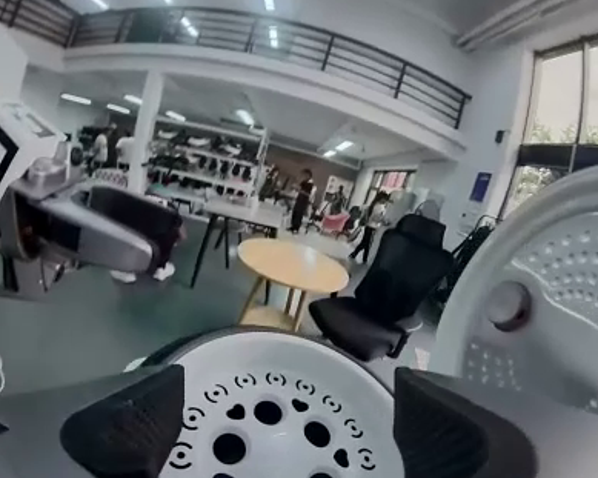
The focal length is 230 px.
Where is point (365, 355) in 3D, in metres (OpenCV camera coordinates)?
(0.367, 0.629, 1.167)

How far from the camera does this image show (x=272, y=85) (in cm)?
388.2

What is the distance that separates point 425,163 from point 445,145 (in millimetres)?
1389

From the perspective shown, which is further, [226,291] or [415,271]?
[226,291]

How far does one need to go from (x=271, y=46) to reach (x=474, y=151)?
14.356 feet

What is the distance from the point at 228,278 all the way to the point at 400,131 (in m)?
4.087

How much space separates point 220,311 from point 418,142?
4.618 meters

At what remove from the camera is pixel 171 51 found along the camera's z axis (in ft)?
11.475

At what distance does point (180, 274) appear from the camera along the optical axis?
2.440m

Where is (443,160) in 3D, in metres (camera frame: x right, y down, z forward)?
(3.303, -1.820, 4.857)

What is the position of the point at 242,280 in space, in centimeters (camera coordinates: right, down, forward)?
(-68.1, 49.6, 272.0)

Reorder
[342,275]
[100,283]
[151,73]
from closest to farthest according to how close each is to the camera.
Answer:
[342,275], [100,283], [151,73]

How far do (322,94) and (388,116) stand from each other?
130.0cm

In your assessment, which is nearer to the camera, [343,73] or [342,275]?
[342,275]

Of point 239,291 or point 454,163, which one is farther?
point 454,163

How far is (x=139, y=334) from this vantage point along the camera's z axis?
1422 millimetres

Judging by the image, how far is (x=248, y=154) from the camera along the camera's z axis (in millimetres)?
4456

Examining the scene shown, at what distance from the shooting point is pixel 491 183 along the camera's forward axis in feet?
11.101

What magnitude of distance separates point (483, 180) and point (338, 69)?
3.342 m

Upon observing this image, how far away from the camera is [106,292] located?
66.83 inches

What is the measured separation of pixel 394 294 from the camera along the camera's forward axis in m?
1.608

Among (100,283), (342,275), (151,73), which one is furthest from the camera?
(151,73)

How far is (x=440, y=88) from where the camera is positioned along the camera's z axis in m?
4.158
